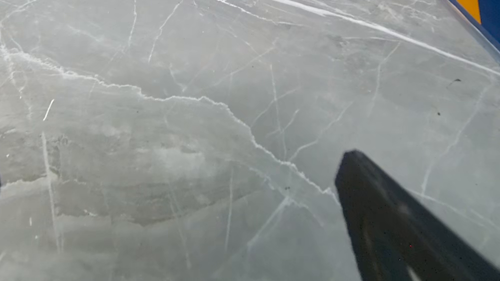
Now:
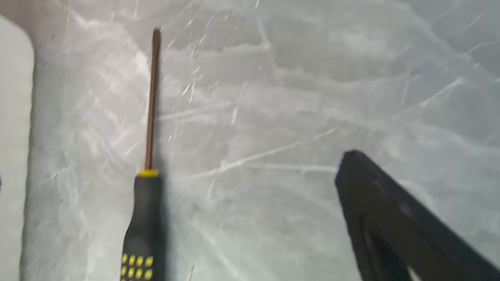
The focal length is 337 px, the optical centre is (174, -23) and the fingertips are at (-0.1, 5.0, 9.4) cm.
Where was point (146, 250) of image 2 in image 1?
out of view
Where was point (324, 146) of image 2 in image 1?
out of view
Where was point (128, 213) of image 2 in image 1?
out of view
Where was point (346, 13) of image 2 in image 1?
[158, 119]
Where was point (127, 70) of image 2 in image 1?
out of view
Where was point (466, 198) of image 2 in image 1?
out of view
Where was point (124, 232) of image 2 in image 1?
out of view
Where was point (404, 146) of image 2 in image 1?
out of view
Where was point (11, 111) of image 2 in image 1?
out of view
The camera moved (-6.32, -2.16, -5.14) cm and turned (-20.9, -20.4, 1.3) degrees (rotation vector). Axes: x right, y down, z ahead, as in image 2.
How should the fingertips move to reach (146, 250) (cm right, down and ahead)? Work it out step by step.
Match in image 1: out of view, so can't triangulate
Depth: about 20.3 cm
Right of the camera: about -1.6 cm
Down from the camera: about 15.5 cm
Offset = (right, down, depth) - fingertips = (-1.6, 15.5, 20.3) - (-0.1, 5.0, 9.4) = (-1.5, 10.5, 10.9) cm
Would closing now pinch that exact spot? no
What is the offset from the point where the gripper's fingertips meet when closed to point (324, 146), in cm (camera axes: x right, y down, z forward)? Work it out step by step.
Match in image 1: out of view, so can't triangulate
Depth: about 21.6 cm
Right of the camera: about 9.7 cm
Down from the camera: about 10.2 cm
Offset = (right, down, depth) - fingertips = (9.7, 10.2, 21.6) - (-0.1, 5.0, 9.4) = (9.8, 5.2, 12.2) cm
Would closing now pinch that exact spot? no
